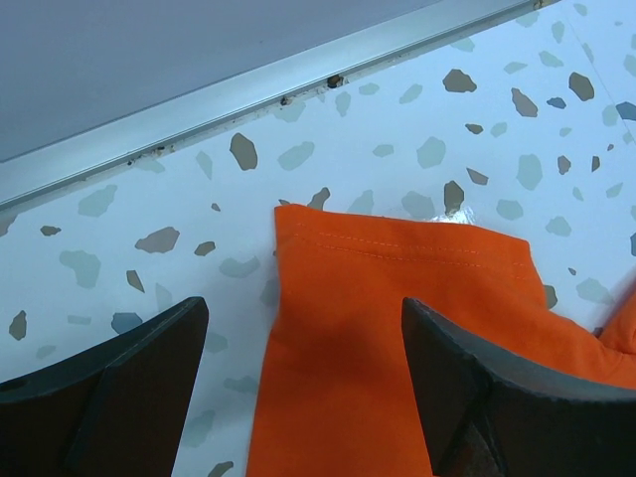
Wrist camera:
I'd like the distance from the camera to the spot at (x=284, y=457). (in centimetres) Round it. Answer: The depth is 18 cm.
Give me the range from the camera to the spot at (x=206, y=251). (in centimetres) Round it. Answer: Its depth is about 19 cm.
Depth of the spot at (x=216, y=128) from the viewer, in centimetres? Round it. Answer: Around 20 cm.
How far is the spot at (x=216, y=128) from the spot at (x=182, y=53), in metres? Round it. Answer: It comes to 0.04 m.
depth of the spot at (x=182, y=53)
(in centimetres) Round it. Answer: Estimated at 20 cm.
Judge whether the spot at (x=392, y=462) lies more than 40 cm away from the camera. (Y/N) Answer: N.
